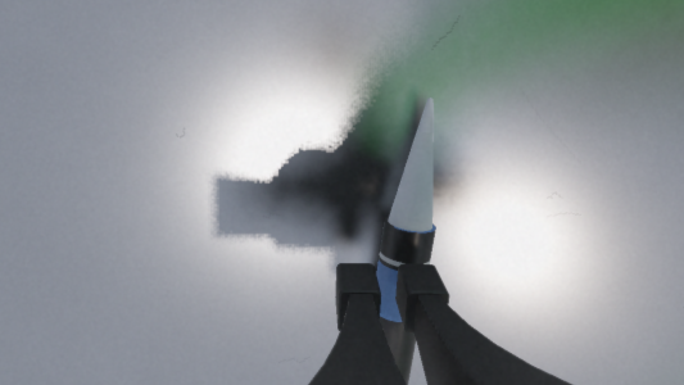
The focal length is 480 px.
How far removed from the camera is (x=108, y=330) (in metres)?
0.160

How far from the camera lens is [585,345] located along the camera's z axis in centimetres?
16.5

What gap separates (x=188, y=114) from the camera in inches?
5.59

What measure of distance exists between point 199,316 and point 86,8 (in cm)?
10.0

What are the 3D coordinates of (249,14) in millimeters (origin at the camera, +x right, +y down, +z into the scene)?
(-26, -50, 135)

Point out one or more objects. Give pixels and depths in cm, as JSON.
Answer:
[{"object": "marker", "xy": [407, 238], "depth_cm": 13.7}]

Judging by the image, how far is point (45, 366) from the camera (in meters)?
0.163

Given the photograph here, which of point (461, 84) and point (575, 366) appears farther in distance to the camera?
point (575, 366)

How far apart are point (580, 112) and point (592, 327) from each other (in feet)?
0.238

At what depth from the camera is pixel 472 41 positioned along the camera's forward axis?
0.139 m

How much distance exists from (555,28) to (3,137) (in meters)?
0.166

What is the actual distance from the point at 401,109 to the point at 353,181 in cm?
2.6

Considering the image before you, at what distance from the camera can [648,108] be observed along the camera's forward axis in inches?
5.70

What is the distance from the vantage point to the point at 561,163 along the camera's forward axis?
14.9cm

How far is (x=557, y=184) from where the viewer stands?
0.150 m

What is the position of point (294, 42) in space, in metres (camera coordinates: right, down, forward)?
(-0.014, -0.043, 0.138)

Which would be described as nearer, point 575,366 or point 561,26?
point 561,26
